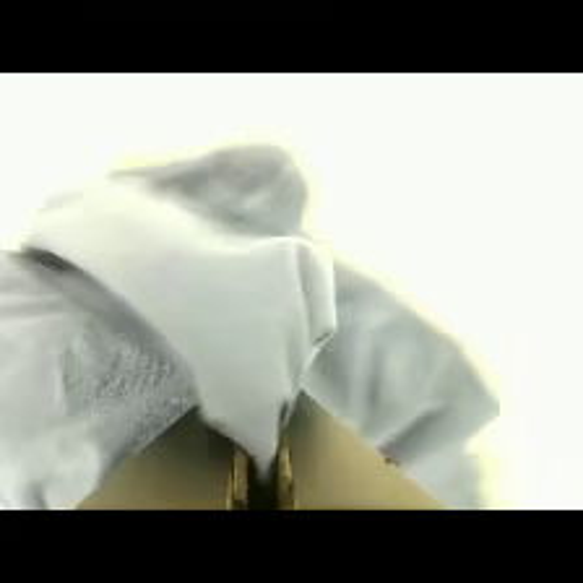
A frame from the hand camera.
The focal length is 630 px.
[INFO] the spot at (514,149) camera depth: 326 millimeters
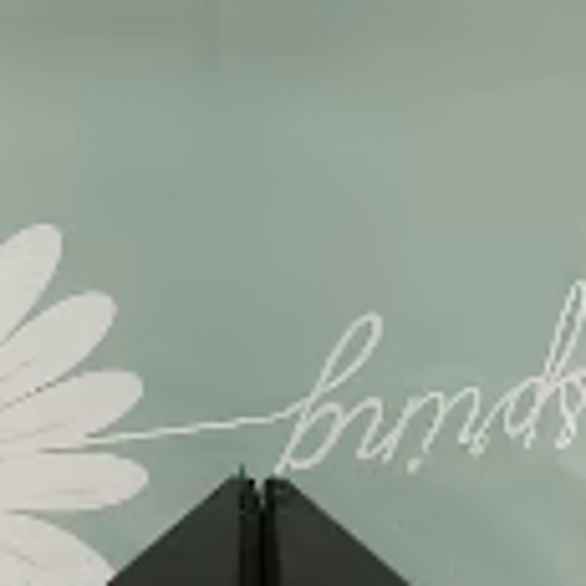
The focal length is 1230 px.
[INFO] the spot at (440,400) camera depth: 311 millimeters
